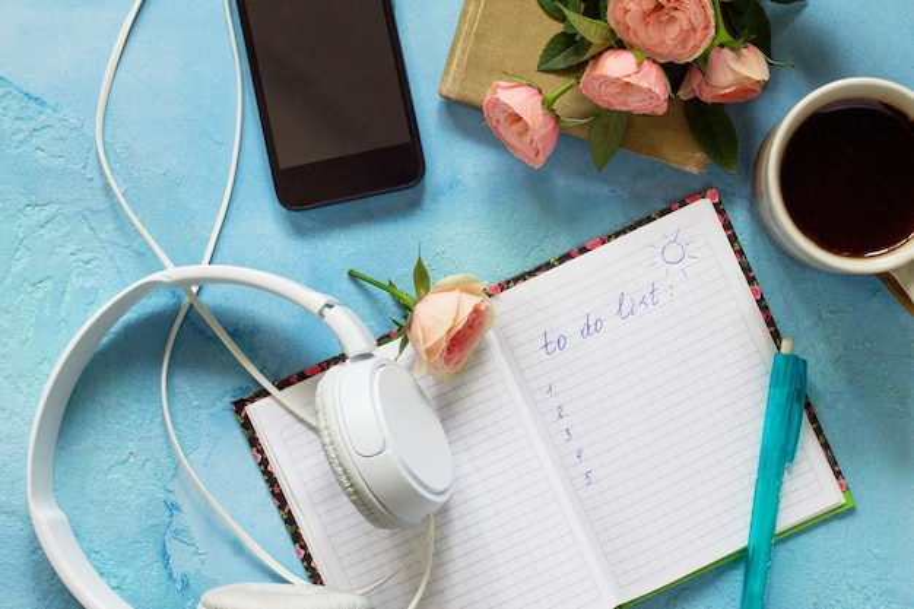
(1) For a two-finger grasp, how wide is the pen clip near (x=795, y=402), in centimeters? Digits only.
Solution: 0.6
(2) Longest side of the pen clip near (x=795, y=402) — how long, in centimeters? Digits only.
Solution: 4.6
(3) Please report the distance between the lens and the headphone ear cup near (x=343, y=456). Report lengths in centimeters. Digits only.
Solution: 54.0
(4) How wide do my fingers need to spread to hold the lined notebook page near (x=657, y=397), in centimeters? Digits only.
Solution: 10.6
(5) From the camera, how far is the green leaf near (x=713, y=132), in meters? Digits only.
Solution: 0.597
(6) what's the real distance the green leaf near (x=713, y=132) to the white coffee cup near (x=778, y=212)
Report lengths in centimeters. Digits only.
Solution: 5.4
